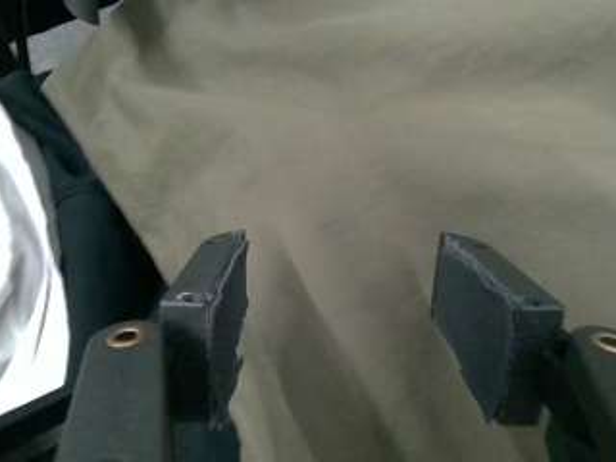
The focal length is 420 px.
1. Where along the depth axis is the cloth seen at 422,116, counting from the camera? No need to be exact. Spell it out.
seven inches
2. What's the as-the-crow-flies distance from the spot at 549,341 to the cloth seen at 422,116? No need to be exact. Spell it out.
five inches
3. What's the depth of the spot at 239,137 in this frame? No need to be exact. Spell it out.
seven inches
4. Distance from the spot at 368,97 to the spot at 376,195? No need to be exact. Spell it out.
two inches
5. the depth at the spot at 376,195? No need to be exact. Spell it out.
six inches
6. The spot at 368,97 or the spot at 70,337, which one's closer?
the spot at 368,97
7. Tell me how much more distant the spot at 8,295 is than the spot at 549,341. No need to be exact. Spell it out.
five inches
